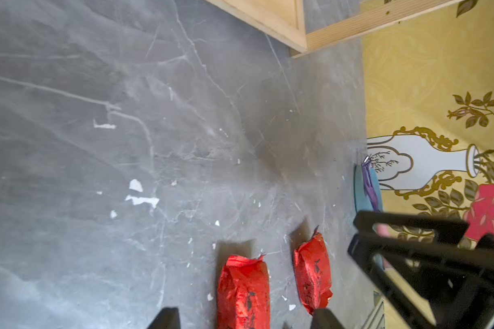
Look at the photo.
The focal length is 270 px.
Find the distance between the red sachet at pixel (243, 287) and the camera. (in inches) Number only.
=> 8.7
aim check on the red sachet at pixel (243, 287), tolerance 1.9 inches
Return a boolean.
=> False
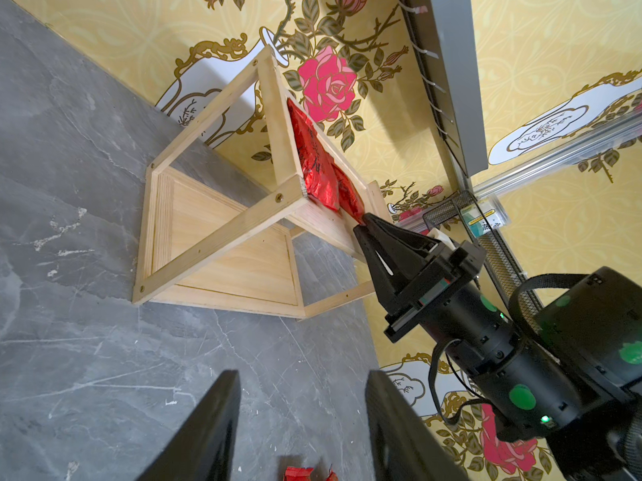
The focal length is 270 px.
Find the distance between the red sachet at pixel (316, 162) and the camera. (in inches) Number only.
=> 8.3
